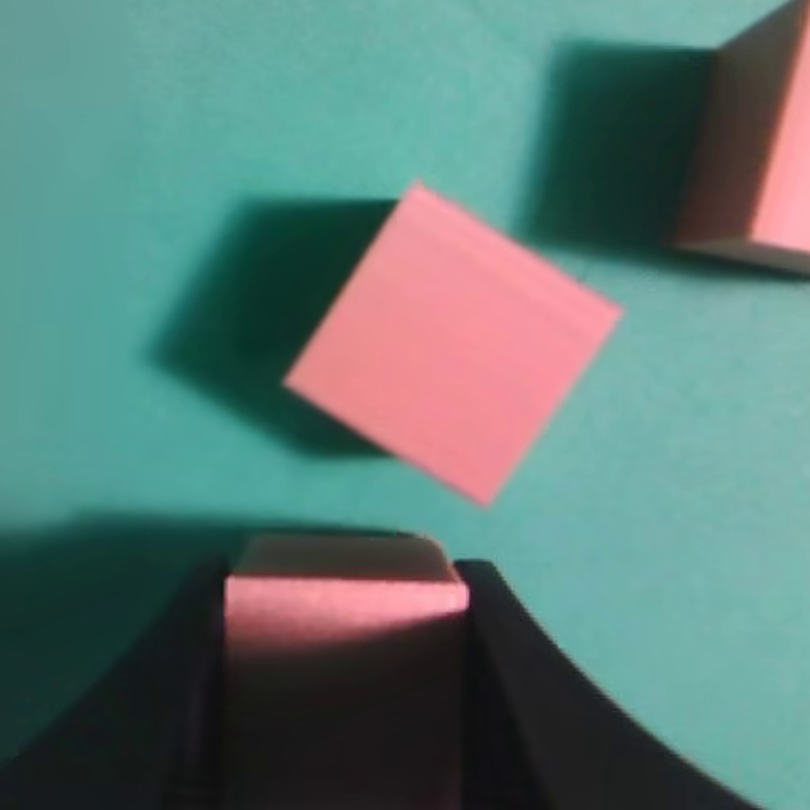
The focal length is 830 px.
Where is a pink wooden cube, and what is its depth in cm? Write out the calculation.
Pixel: (456, 338)
Endpoints: (350, 281), (553, 412)
Apparent span = sqrt((553 - 350)^2 + (412 - 281)^2) = 242 px
Actual span ≈ 3.0 cm
Depth = focal length * actual span / apparent span = 830 * 3.0 / 242 = 10.3 cm
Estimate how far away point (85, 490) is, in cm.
13.7
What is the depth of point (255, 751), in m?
0.101
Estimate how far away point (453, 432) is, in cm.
10.2
